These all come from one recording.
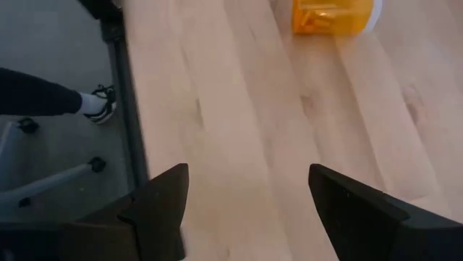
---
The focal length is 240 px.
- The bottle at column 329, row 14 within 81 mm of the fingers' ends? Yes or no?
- No
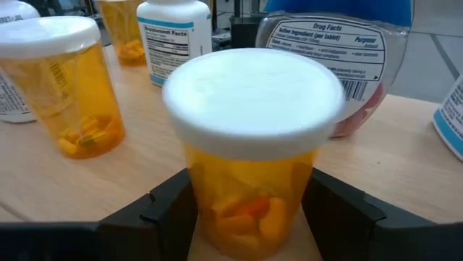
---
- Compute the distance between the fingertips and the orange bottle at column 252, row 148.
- 61 mm
